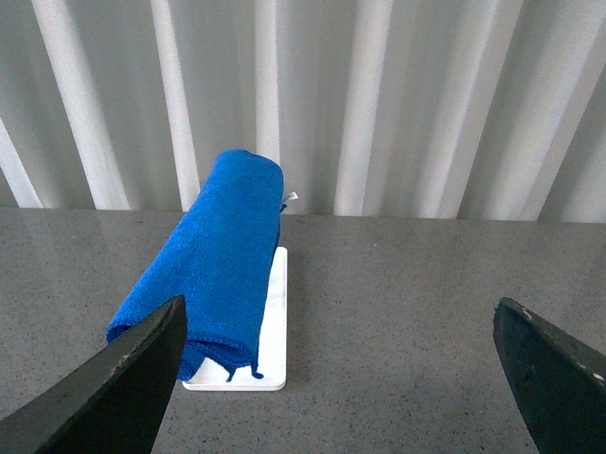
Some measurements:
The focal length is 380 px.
which of the point at (503, 83) and the point at (98, 340) does the camera see from farther away
Tell me briefly. -> Probably the point at (503, 83).
Tell me how much more distant the point at (122, 180) is than the point at (249, 383). Answer in a sentence. -> Depth difference is 274 millimetres.
Find the real distance, not the image one, between the point at (98, 340) and the point at (359, 150). Tell me briefly. -> approx 463 millimetres
The point at (359, 150) or the point at (505, 306), which one's closer? Answer in a sentence. -> It looks like the point at (505, 306) is nearer.
Measure the straight-line distance from the point at (552, 223) to the point at (122, 180). Tell me briefly. -> Somewhere around 801 millimetres.
